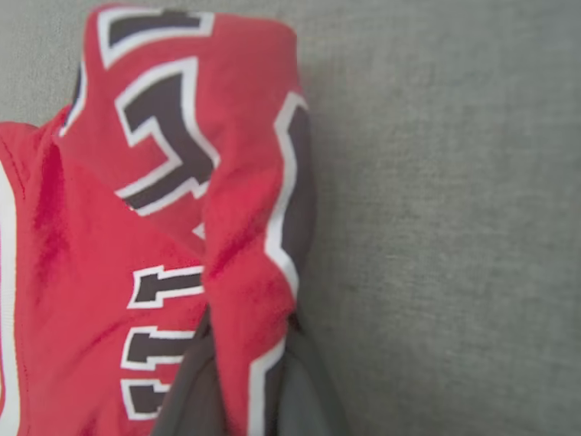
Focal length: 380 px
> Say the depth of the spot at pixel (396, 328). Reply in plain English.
Somewhere near 8.3 centimeters.
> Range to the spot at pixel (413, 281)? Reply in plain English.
It's about 8.1 centimeters away.
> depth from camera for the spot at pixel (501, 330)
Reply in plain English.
Close to 7.3 centimeters.
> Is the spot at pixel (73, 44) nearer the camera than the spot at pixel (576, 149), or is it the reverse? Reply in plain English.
Looks like the spot at pixel (576, 149).
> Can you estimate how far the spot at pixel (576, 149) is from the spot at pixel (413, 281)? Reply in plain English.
It comes to 3.6 centimeters.
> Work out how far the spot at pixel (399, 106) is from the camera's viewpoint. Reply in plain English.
I'd say 8.4 centimeters.
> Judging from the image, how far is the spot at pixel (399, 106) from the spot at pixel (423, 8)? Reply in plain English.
approx 2.1 centimeters
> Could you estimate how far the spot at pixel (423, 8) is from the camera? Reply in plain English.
The spot at pixel (423, 8) sits about 8.2 centimeters away.
